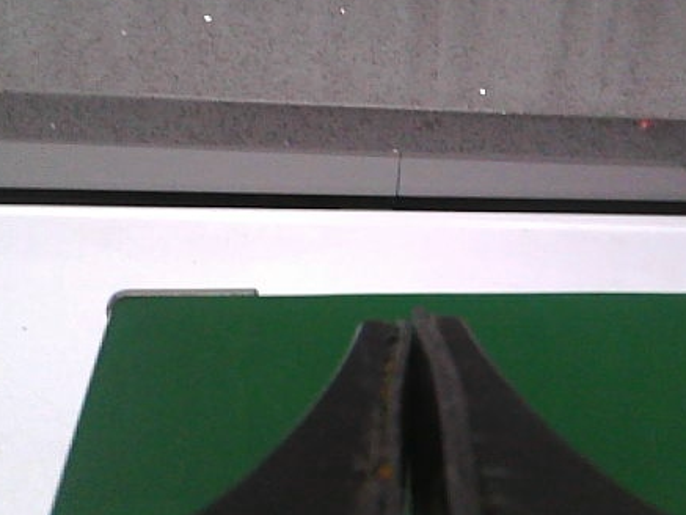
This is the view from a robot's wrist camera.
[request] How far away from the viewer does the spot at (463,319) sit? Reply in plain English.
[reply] Relative to the camera, the spot at (463,319) sits at a depth of 0.430 m.
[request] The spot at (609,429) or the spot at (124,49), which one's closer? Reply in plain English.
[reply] The nearer to the camera, of the spot at (124,49) and the spot at (609,429), is the spot at (609,429).
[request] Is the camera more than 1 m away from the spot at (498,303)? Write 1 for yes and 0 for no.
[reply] 0
